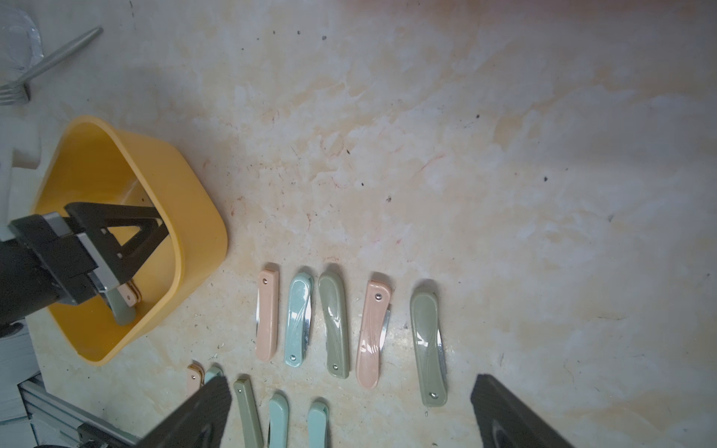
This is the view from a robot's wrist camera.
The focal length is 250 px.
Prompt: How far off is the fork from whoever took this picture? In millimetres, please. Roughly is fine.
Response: Approx. 283 mm.

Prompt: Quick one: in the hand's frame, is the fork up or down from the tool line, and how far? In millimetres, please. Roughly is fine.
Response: 139 mm up.

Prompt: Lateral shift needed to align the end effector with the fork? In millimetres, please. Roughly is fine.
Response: 325 mm to the left.

